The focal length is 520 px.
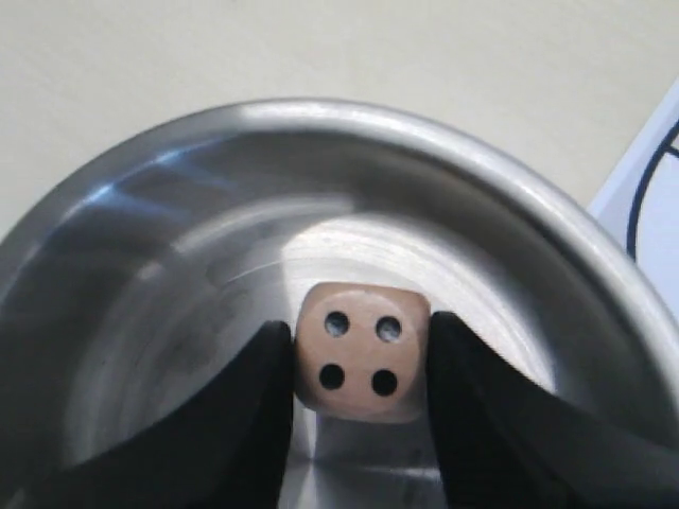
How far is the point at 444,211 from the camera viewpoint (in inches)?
5.54

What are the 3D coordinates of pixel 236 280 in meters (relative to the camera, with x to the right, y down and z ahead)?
(-0.032, 0.015, 0.163)

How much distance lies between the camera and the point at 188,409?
0.260 feet

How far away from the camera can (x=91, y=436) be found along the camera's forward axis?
0.160m

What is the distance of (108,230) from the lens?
144 mm

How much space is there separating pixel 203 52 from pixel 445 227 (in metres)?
0.104

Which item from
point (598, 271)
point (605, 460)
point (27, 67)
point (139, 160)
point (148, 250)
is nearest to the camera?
point (605, 460)

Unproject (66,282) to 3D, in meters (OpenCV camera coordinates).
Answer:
(-0.075, 0.014, 0.145)

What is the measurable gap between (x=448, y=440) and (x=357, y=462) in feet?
0.181

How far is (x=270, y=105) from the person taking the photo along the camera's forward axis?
4.92 inches

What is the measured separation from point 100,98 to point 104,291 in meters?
0.073

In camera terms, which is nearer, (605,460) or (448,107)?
(605,460)

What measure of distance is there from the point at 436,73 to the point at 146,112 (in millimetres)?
99

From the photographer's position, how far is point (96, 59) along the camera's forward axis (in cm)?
18.9

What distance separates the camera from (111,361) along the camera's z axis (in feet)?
0.532

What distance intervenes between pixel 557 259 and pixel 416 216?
44mm

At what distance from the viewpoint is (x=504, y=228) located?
0.127m

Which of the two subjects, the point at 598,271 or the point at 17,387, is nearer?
the point at 598,271

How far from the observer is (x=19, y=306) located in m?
0.141

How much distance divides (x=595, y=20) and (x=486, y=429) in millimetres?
139

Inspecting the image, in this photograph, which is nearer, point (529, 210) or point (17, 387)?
point (529, 210)

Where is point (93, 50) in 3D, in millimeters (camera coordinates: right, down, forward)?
(-88, -66, 190)

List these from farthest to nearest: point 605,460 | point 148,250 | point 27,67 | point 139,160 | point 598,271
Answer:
point 27,67 → point 148,250 → point 139,160 → point 598,271 → point 605,460
